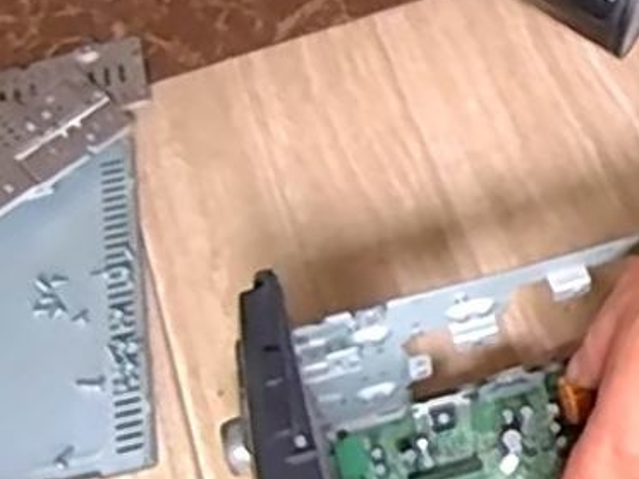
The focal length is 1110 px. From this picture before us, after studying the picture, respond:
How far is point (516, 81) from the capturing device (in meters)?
0.57

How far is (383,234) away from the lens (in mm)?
541

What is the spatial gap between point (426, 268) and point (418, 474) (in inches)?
4.24

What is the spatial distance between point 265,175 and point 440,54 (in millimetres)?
116

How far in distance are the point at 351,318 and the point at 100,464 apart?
166 mm

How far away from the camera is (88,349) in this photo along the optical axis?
53.3 centimetres

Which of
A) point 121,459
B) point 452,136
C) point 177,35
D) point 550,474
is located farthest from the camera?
point 177,35

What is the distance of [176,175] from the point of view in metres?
0.58

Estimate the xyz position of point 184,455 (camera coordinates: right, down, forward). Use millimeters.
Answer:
(-58, 95, 500)

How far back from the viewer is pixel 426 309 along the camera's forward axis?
0.41m

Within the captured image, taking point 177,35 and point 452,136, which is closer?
point 452,136

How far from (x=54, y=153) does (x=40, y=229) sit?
0.04 metres

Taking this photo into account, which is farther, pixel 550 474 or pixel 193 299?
pixel 193 299

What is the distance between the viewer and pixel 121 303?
0.54 metres

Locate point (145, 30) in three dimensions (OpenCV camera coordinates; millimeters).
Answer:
(-97, -117, 633)

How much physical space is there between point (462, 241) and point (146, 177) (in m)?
0.17

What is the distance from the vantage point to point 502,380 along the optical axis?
1.509 feet

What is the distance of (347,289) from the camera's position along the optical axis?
1.741 feet

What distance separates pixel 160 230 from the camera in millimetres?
561

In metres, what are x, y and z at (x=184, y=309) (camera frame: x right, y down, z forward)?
(-0.063, 0.033, 0.534)

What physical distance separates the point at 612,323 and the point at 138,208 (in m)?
0.27

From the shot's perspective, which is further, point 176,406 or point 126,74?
point 126,74

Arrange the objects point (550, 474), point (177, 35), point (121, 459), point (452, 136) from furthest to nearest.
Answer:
point (177, 35) > point (452, 136) > point (121, 459) > point (550, 474)
